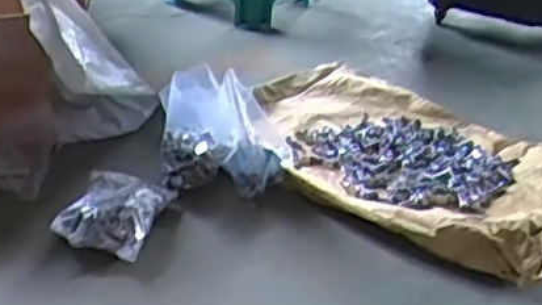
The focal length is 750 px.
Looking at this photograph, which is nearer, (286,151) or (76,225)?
(76,225)

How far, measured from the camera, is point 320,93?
5.765ft

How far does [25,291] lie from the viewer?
108.1cm

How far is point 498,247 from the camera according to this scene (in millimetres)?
1163

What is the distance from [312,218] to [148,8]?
1139mm

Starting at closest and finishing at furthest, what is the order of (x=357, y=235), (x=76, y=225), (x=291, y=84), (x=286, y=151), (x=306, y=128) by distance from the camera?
(x=76, y=225) < (x=357, y=235) < (x=286, y=151) < (x=306, y=128) < (x=291, y=84)

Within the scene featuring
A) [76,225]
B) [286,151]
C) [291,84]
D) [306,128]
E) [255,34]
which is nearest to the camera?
[76,225]

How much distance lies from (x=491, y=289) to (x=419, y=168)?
1.110ft

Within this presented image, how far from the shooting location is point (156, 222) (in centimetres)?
125.0

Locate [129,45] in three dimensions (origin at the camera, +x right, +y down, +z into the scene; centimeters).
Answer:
(-43.3, -32.7, 228.6)

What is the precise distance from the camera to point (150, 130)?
1522mm

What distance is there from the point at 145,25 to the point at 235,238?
3.887 feet

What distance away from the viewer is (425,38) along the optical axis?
2.068 meters

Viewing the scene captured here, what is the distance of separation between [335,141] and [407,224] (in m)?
0.342

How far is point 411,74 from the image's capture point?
197.5cm

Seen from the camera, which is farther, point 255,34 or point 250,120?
point 255,34

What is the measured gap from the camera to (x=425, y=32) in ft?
6.811

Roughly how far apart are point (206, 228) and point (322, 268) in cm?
21.0

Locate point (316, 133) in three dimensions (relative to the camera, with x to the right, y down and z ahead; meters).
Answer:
(0.096, -0.040, 1.559)

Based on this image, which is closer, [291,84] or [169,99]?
[169,99]

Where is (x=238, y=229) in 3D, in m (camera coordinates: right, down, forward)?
(-0.055, 0.130, 1.262)

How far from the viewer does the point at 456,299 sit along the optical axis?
1147mm

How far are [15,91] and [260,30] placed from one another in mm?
855
